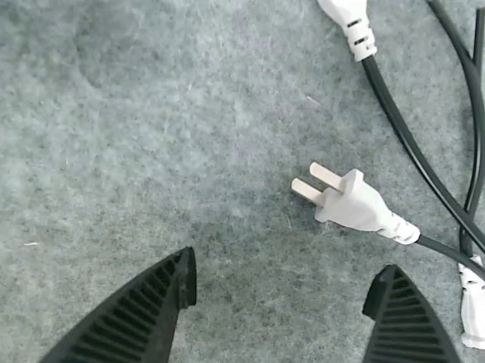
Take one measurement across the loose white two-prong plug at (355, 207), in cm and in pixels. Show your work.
True size ≈ 2.0 cm
Edge pixels: (350, 227), (363, 178)
Size in the image = √((363 − 350)² + (227 − 178)²) = 51 px
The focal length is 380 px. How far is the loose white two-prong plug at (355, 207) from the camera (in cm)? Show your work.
Distance from the camera = focal length × true size ÷ size in the image = 380 × 2.0 ÷ 51 = 14.9 cm
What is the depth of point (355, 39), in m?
0.154
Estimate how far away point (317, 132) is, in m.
0.155
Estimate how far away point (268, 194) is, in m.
0.151
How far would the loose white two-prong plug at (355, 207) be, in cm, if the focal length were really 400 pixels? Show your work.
Distance from the camera = focal length × true size ÷ size in the image = 400 × 2.0 ÷ 51 = 15.7 cm
